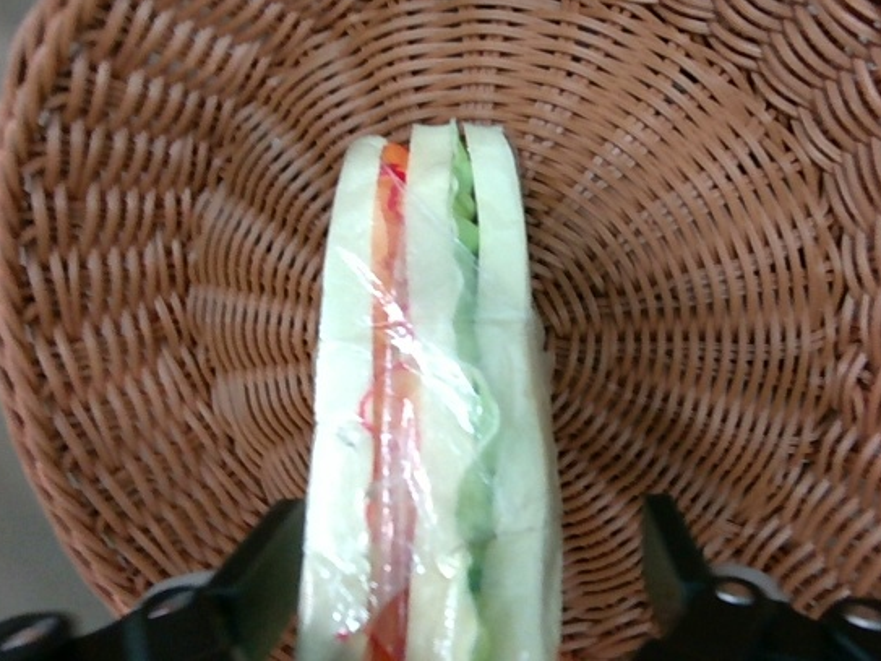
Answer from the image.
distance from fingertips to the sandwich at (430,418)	4.0 centimetres.
